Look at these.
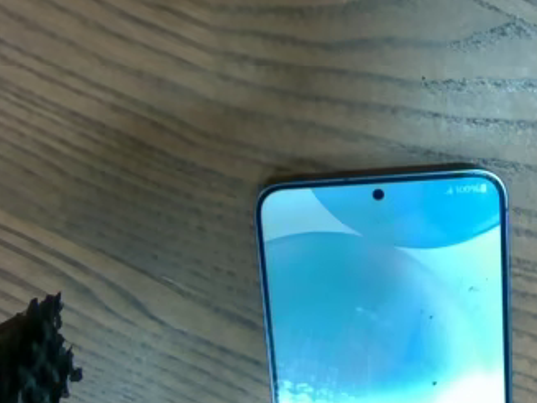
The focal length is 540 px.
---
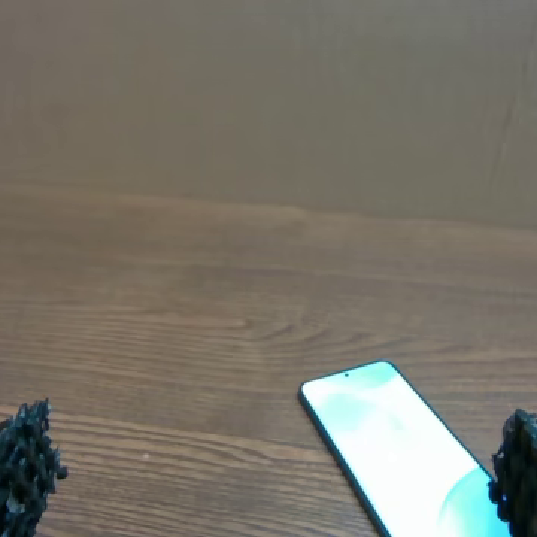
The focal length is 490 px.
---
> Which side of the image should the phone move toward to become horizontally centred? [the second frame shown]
left
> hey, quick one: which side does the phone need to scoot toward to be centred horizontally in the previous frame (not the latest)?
left
